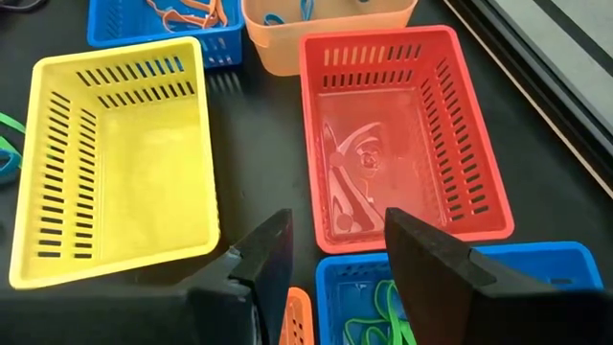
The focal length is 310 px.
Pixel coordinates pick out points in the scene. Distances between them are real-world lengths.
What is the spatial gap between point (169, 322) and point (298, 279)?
196mm

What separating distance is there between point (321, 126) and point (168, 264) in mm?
157

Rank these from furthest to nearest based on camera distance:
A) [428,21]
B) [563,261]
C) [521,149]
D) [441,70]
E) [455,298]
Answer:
[428,21], [521,149], [441,70], [563,261], [455,298]

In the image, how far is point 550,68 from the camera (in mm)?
261

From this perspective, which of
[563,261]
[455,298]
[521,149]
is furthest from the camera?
[521,149]

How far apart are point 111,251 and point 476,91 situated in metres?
0.322

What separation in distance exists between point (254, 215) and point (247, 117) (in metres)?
0.084

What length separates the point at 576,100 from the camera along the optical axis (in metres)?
0.251

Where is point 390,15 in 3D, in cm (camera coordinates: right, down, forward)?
(5.7, -10.8, 21.5)

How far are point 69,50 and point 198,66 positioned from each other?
0.171m

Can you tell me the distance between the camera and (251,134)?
25.9cm

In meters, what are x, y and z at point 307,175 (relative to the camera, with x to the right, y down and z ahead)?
(0.000, 0.003, 0.248)

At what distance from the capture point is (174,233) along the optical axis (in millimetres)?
227

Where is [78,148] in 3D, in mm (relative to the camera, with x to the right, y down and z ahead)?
(-169, -18, 228)

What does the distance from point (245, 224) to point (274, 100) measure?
0.358 ft

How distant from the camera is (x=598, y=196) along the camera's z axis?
242mm

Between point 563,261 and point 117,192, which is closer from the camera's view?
point 563,261

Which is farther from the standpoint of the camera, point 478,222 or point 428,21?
point 428,21

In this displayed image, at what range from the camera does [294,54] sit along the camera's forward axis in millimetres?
244

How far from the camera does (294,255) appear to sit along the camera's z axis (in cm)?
22.7

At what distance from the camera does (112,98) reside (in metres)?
0.247

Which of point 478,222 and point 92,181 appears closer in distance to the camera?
point 478,222

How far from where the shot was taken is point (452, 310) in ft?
0.214
